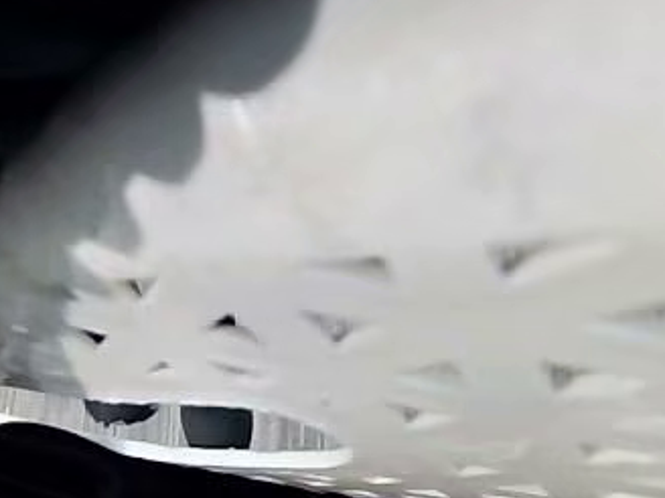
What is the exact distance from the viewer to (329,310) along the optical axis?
6.2cm

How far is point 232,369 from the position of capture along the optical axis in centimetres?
7.7

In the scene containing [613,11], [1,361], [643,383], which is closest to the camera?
[613,11]

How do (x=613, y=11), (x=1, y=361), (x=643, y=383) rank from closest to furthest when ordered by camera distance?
(x=613, y=11), (x=643, y=383), (x=1, y=361)

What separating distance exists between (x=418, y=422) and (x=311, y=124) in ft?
0.159

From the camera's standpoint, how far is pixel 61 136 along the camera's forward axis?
0.052m

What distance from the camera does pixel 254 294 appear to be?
0.063 meters

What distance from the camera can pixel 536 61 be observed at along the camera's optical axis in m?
0.042

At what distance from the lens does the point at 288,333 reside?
67 millimetres

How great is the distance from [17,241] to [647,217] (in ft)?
0.191

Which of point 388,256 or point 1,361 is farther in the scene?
point 1,361

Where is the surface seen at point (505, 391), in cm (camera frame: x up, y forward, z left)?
(-1.6, 7.0, -1.9)

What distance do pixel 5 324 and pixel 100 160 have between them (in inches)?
1.53

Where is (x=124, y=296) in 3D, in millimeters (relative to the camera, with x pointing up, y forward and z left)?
(-5, 67, 24)

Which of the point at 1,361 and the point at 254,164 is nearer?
the point at 254,164

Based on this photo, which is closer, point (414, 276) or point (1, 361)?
point (414, 276)

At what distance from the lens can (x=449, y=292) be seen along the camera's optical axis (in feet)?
0.187

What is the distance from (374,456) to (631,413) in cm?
3.9

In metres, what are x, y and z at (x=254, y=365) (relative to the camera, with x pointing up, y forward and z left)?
(-0.015, 0.075, 0.010)

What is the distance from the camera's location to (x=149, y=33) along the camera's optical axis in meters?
0.047

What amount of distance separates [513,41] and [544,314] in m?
0.026

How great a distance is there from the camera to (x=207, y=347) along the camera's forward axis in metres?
0.073

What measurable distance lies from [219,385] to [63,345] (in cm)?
2.3
